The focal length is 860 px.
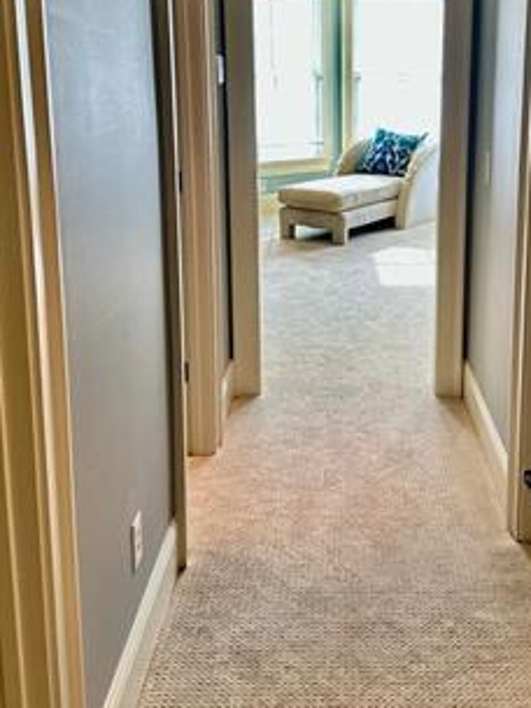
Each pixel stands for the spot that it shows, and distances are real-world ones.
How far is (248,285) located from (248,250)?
162 millimetres

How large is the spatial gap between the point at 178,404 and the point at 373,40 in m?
6.63

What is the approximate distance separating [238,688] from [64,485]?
973mm

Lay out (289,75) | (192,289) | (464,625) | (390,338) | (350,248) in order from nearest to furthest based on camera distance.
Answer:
(464,625)
(192,289)
(390,338)
(350,248)
(289,75)

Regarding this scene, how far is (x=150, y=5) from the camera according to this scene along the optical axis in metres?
2.19

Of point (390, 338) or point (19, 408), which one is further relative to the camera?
point (390, 338)

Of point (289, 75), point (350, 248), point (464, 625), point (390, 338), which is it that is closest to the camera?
point (464, 625)

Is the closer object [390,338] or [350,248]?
[390,338]

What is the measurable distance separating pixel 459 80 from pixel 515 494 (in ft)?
5.69

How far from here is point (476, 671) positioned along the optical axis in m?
2.28

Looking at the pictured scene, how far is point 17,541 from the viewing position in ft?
5.01

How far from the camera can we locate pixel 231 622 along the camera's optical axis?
8.33ft

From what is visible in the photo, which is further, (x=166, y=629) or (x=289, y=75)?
(x=289, y=75)

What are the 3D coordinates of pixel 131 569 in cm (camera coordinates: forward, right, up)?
(221, -32, -51)

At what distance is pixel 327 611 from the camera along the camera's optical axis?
2.56 meters

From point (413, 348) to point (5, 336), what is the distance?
3417mm

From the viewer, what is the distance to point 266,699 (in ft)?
7.35

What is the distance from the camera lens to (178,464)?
2710mm

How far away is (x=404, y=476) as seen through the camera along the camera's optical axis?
3.30 metres

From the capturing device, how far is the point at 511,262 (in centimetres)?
283

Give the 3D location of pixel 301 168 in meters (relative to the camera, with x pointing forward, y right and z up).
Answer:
(8.52, 0.36, 1.87)

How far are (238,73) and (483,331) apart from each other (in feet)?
4.93

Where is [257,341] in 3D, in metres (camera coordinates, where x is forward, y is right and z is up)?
(4.03, -0.03, 0.07)
